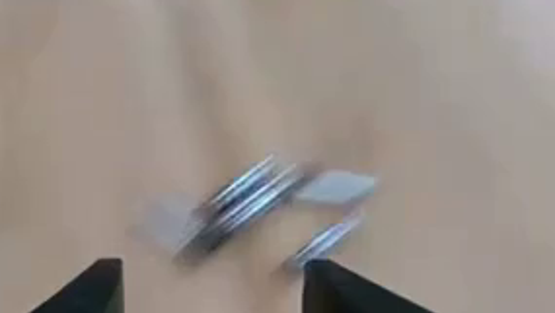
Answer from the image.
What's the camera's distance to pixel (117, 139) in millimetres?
349 mm
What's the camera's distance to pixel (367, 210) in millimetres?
362 mm
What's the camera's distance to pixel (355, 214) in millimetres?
359 mm
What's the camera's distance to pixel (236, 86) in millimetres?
399 mm
